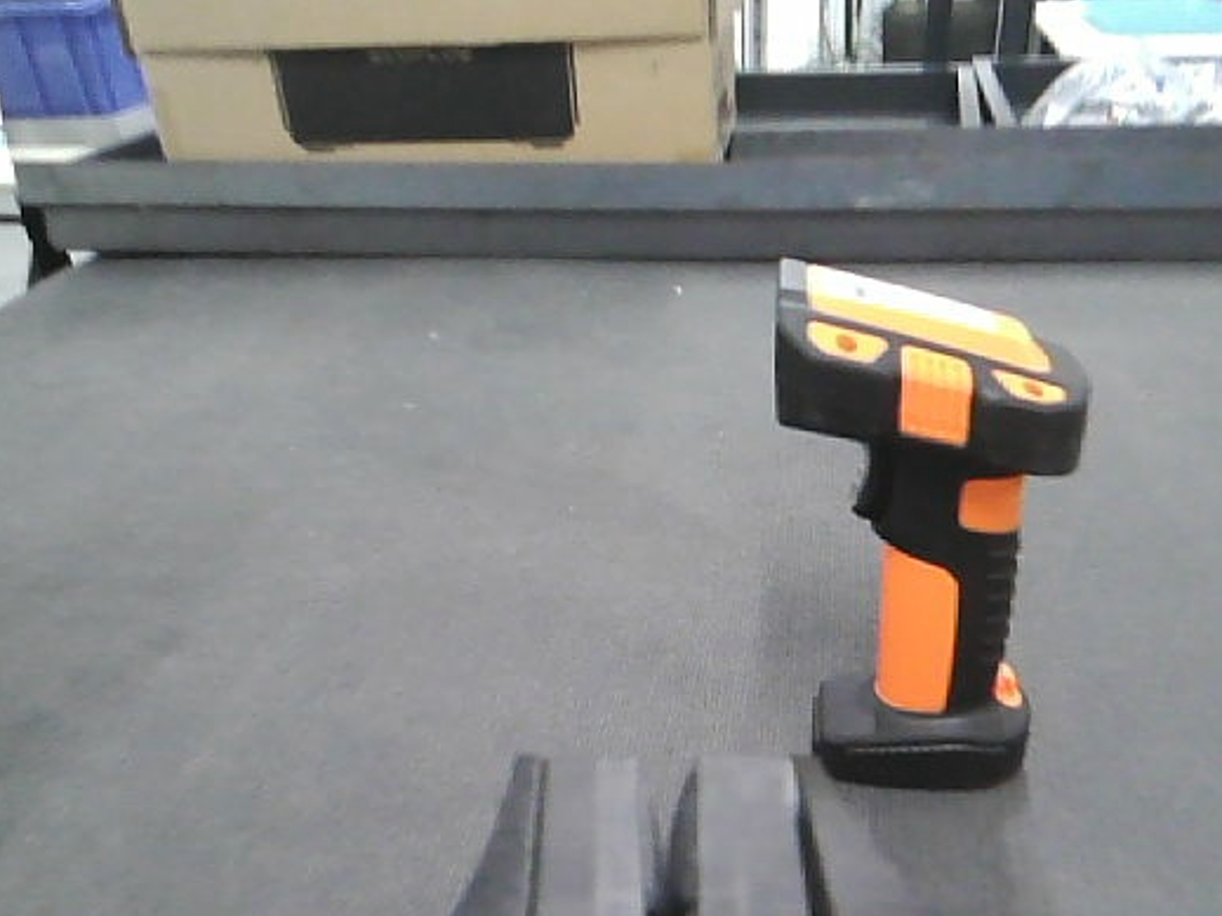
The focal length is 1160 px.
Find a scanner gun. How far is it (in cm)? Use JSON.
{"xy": [933, 549], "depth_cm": 38.3}
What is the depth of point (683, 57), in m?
0.919
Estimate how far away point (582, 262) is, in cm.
97.2
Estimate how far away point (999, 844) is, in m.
0.401
